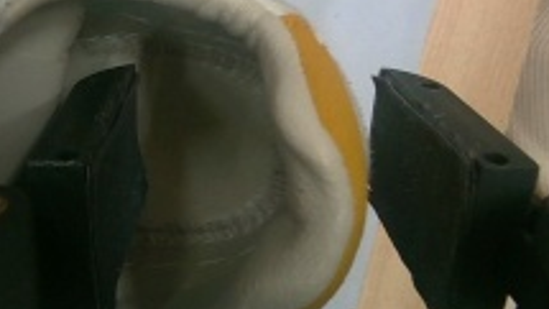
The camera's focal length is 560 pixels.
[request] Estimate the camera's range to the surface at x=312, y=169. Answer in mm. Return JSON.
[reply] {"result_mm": 67}
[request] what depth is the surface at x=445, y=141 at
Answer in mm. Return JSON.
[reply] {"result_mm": 81}
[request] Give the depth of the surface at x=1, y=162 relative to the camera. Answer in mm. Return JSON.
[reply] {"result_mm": 77}
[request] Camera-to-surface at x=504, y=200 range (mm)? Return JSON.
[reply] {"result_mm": 76}
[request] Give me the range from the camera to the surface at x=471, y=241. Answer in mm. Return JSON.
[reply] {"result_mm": 78}
